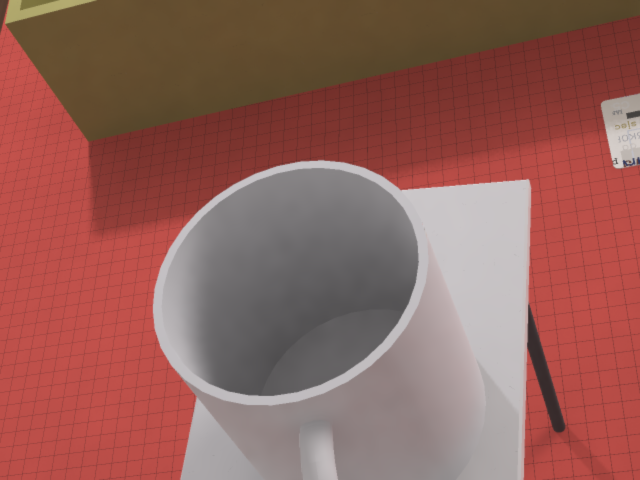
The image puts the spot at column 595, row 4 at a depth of 751mm.
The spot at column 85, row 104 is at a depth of 815mm.
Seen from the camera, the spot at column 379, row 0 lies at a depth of 745mm.
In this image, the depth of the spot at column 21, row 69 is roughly 916mm.
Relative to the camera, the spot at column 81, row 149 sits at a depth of 844mm.
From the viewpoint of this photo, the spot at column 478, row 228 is 468mm away.
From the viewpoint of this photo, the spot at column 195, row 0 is 741mm away.
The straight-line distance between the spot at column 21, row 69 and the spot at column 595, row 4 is 440mm.
